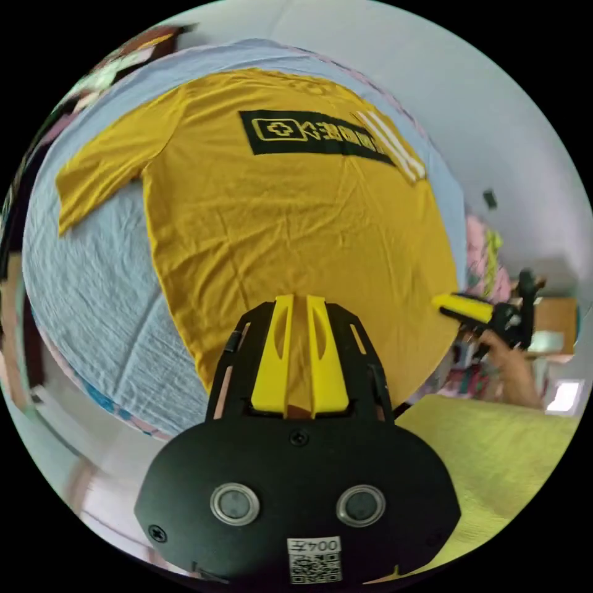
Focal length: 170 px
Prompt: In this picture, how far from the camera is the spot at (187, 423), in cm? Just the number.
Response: 14.6

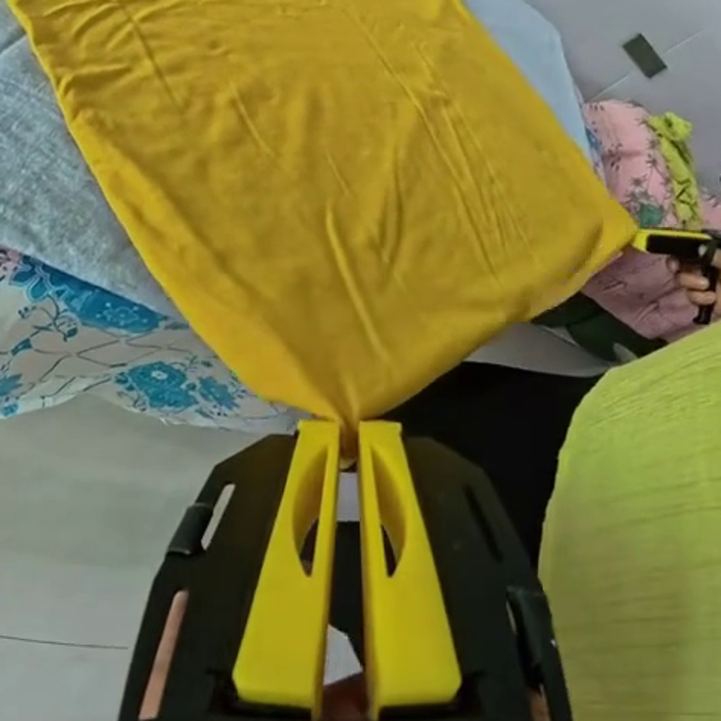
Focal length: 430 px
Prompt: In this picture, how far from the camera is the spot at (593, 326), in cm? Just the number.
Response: 190.1

